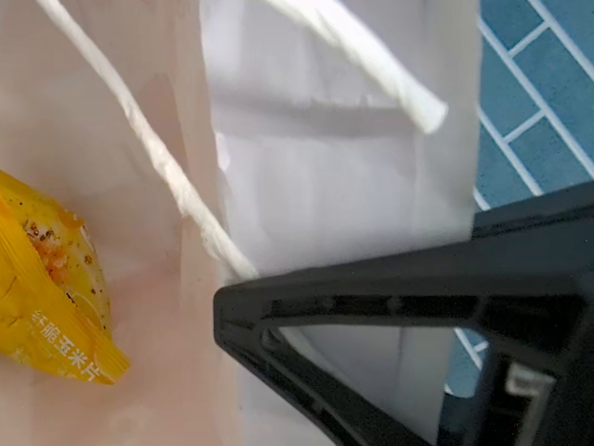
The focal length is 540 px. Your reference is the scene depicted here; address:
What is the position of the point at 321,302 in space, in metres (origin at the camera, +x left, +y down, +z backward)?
(-0.004, 0.015, -0.112)

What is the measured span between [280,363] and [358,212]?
0.03 metres

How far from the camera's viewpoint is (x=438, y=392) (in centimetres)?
11.5

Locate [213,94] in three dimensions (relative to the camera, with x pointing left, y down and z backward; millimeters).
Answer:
(18, -24, -116)

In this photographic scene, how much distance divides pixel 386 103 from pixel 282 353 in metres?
0.05

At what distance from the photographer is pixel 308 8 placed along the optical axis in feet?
0.34

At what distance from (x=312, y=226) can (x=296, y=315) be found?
0.69 inches

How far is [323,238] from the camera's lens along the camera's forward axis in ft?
0.39

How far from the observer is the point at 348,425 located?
0.371 ft

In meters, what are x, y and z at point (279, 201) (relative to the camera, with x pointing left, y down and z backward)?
(0.005, -0.004, -0.120)

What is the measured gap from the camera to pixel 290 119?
116mm

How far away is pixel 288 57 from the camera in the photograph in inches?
4.40

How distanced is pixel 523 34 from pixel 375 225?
0.58 meters

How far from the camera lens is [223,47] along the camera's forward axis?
0.368 feet

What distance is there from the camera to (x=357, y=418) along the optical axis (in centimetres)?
11.5

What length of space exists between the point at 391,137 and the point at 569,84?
559mm

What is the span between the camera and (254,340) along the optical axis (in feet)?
0.39
